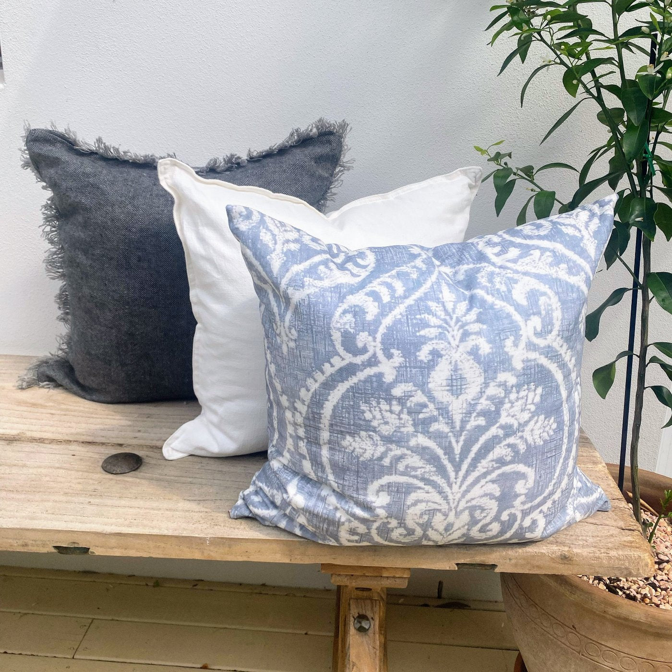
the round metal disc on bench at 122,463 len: 0.06 m.
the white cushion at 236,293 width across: 0.43 m.
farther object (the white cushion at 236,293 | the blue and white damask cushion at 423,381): The white cushion.
